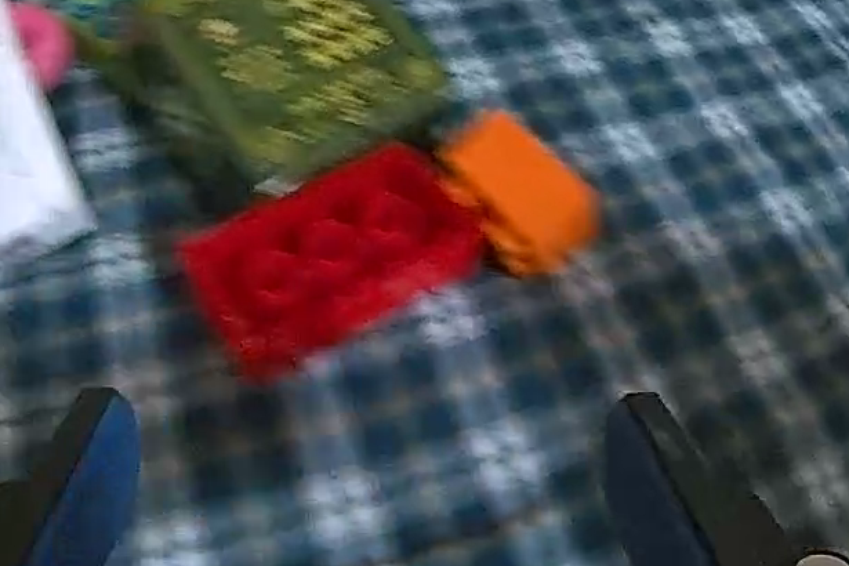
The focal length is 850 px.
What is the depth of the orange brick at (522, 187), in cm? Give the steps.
Actual size: about 2.5 cm
Opposite edges: (482, 228), (557, 154)
Size in pixels = sqrt((557 - 482)^2 + (228 - 154)^2) = 105 px
Depth = focal length * actual size / size in pixels = 850 * 2.5 / 105 = 20.2 cm
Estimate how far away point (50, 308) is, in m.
0.203
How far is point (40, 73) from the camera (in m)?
0.237
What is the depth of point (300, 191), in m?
0.203
